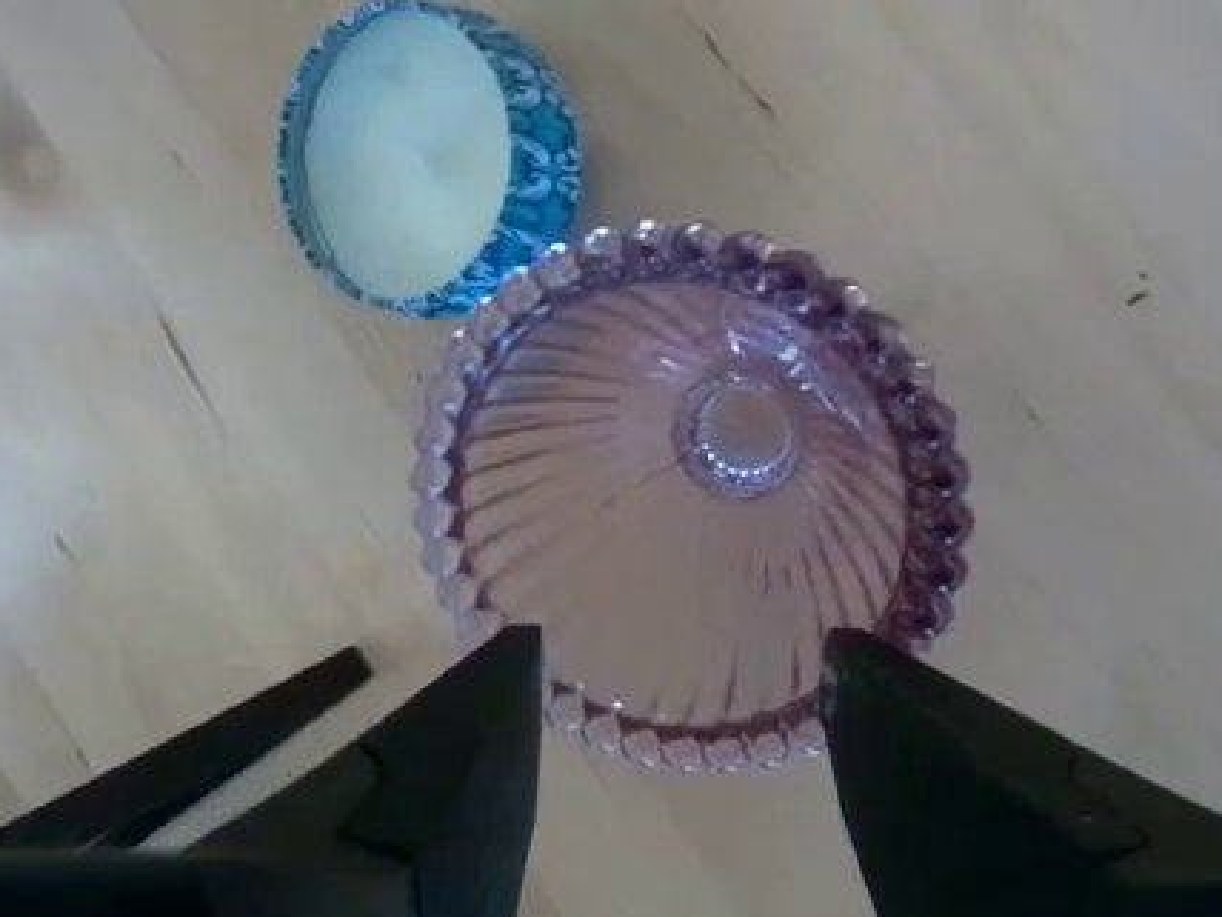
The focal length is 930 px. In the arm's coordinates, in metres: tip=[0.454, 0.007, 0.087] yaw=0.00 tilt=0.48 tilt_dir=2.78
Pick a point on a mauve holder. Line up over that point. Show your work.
Mauve holder: pixel (698, 487)
Where the gripper would land: (751, 618)
Error right in the image ≈ -0.010 m
Error up in the image ≈ 0.017 m
Image right, in the arm's axes = (cos(yaw), sin(yaw)) = (cos(0.00), sin(0.00)) = (1.000, 0.000)
Image up, in the arm's axes = (-sin(yaw), cos(yaw)) = (0.000, 1.000)
Move = error right × image right + error up × image up = -0.010 × (1.000, 0.000) + 0.017 × (0.000, 1.000) = (-0.010, 0.017) m
Goal = tip + move = (0.454, 0.007) + (-0.010, 0.017) = (0.444, 0.024) m
Length of the move = √((-0.010)² + 0.017²) = 0.01972 m
Lined up already (within 0.02 m)? 0.01972 < 0.02, so yes
